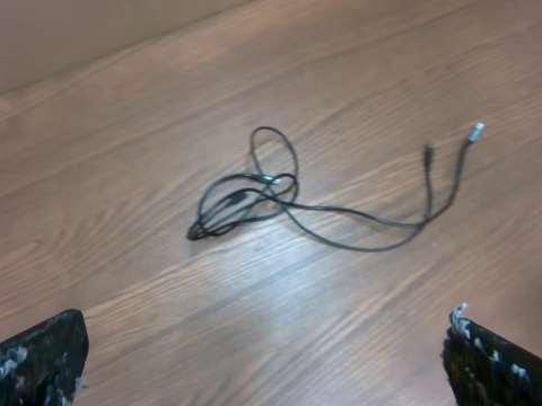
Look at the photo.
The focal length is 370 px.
Say whether point (534, 249) is located less than 100 cm from the camera that shot this.
1. No 2. Yes
2
Say whether point (113, 208) is located less than 100 cm from the camera that shot this.
1. Yes 2. No
1
Say whether point (49, 51) is located less than 20 cm from the camera that shot this.
1. No 2. Yes
1
